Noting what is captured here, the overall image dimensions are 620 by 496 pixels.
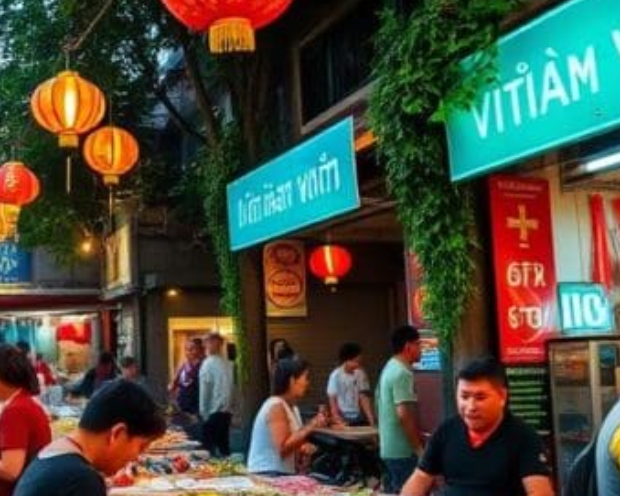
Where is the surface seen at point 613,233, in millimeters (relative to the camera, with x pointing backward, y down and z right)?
(-8326, -128, 3000)

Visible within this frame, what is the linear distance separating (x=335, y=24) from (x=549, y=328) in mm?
6071

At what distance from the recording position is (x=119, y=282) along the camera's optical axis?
17834 mm

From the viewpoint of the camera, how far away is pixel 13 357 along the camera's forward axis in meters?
5.30

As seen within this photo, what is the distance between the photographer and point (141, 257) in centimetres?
1707

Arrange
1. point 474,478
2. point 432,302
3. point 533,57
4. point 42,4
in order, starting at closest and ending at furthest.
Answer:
point 474,478 → point 533,57 → point 432,302 → point 42,4

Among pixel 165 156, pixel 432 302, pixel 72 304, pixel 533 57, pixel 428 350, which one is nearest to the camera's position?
pixel 533 57

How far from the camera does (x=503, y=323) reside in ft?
23.2

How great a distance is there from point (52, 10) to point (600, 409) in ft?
37.1

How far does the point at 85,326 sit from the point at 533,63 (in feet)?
63.2

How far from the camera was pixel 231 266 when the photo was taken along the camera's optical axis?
12040 millimetres

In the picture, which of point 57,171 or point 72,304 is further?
point 72,304

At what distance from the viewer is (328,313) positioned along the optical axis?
16.3 metres

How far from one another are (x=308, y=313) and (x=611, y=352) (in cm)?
873

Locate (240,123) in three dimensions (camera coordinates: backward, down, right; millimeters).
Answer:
(-11933, -1903, -1108)

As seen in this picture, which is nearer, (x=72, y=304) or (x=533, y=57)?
(x=533, y=57)

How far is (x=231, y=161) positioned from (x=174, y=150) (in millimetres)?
6830

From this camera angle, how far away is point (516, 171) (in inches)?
305

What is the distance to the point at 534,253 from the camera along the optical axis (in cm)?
730

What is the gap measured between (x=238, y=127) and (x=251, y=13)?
720cm

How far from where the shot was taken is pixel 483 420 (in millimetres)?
4559

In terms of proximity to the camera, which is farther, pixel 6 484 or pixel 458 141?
pixel 458 141

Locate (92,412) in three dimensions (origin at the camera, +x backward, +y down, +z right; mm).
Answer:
(-3220, 716, -948)
